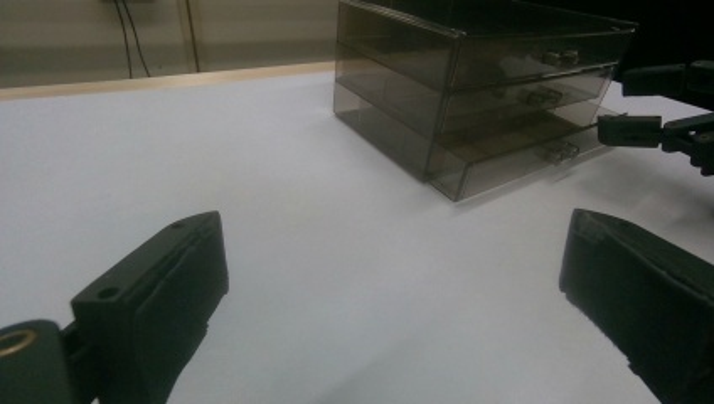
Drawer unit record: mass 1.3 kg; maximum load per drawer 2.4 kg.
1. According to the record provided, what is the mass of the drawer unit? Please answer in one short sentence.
The mass of the drawer unit is 1.3 kg.
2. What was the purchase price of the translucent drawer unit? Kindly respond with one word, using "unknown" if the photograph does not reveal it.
Unknown
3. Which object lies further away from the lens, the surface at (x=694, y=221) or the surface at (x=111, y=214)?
The surface at (x=694, y=221).
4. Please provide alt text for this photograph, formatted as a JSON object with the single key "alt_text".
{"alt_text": "A translucent, smoky-coloured drawer unit on a white table, viewed between the dark fingers of a gripper."}
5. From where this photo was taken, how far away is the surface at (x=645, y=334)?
Approximately 0.072 m.
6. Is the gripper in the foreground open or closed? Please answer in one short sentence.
The gripper is open.
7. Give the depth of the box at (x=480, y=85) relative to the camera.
Approximately 0.246 m.
